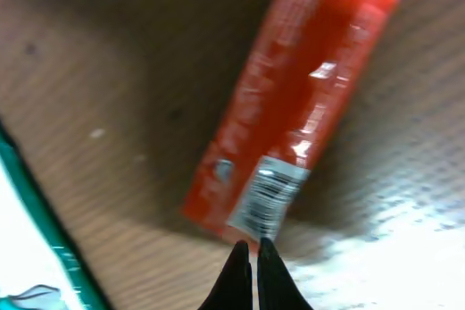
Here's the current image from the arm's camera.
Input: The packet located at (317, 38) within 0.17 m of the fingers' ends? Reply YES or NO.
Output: YES
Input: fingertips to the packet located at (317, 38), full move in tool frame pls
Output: right by 0.018 m, then up by 0.068 m, then forward by 0.008 m
